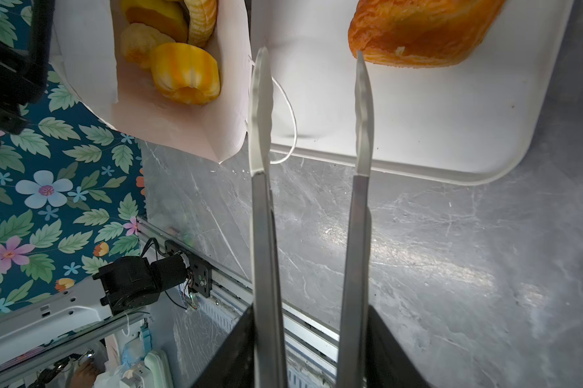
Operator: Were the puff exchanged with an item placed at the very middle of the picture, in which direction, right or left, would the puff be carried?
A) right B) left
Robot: B
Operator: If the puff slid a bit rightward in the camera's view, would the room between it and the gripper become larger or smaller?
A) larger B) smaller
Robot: A
